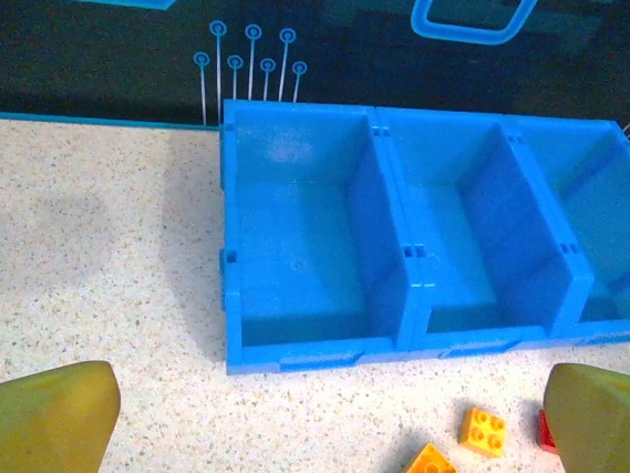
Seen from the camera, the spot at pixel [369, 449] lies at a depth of 0.374 m.
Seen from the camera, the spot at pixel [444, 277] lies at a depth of 0.476 m.
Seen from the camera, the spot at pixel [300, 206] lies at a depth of 0.495 m.
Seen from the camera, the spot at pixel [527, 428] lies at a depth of 0.406 m.
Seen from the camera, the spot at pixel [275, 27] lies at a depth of 0.453 m.
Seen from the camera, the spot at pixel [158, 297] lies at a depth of 0.414 m.
